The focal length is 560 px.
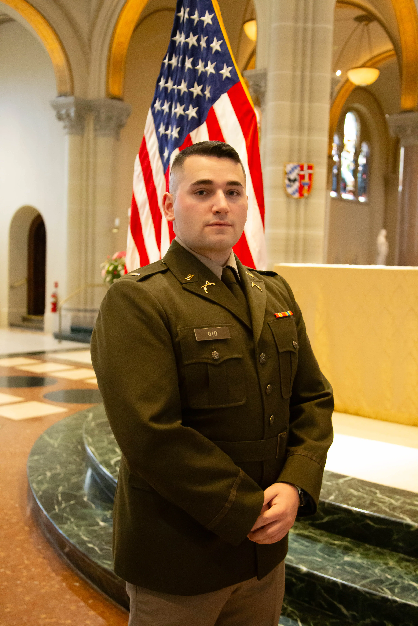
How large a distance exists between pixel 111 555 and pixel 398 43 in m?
13.6

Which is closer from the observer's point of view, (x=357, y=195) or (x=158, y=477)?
(x=158, y=477)

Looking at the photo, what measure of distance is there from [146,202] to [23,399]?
349 cm

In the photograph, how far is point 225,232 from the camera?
1330mm

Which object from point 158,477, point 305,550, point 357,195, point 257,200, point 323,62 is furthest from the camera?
point 357,195

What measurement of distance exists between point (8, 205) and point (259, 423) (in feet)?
47.2

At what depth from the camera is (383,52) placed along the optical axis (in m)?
17.4

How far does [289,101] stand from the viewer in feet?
24.7

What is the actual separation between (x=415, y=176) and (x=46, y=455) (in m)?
10.4

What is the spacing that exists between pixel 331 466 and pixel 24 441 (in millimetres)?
2844

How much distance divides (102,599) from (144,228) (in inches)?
83.0

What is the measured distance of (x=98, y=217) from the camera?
12.8 meters

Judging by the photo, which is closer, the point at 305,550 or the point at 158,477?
the point at 158,477

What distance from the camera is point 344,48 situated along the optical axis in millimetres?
16953

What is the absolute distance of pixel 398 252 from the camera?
12.3 meters

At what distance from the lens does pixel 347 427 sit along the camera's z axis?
136 inches

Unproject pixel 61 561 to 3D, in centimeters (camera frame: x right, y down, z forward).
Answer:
(-75, 126, 286)

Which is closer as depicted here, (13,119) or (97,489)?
(97,489)

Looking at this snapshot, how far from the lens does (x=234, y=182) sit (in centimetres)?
135

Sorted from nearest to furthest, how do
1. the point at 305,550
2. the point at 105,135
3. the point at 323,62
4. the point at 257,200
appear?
the point at 305,550 → the point at 257,200 → the point at 323,62 → the point at 105,135

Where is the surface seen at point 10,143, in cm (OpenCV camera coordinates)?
(-503, -431, 1428)

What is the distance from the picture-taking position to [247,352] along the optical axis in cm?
135

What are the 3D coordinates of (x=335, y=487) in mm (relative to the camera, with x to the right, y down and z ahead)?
(598, 826, 2664)
